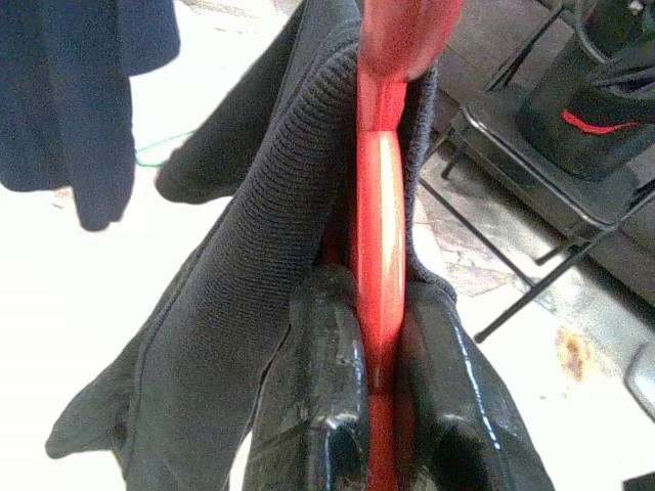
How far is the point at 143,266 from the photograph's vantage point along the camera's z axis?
0.853m

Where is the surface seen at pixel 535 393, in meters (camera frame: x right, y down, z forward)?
(0.508, 0.367, 1.019)

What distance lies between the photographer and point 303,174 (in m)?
0.084

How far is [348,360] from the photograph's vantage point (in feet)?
0.204

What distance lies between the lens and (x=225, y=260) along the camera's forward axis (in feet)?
0.323

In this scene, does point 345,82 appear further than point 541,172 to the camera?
No

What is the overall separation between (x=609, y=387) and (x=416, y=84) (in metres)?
1.352

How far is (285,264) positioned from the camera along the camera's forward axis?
94 mm

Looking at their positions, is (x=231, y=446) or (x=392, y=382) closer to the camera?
(x=392, y=382)

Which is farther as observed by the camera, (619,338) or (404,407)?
(619,338)

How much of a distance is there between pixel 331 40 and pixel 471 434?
0.258ft

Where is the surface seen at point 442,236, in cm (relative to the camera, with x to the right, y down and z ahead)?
(33.5, -2.4, 123.7)

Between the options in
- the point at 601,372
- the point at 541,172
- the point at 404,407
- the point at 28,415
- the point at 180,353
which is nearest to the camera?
the point at 404,407

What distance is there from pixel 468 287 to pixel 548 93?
0.546 m

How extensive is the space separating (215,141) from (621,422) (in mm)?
1287

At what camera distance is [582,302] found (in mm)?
1291

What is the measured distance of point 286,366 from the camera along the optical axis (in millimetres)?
65

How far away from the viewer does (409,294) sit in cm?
7.5

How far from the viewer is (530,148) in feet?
2.752

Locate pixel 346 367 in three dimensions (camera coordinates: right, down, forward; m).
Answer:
(0.002, 0.018, 0.061)

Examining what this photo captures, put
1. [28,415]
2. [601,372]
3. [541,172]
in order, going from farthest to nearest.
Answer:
1. [601,372]
2. [541,172]
3. [28,415]

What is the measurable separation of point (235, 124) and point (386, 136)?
0.136 m

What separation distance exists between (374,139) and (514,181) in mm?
866
